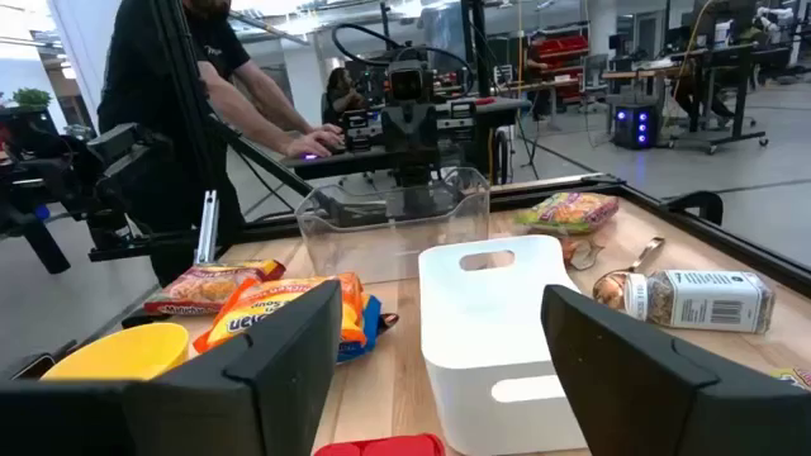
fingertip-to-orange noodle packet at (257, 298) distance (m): 0.33
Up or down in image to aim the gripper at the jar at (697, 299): down
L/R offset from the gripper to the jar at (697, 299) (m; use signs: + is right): +0.25
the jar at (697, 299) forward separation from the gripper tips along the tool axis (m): 0.22
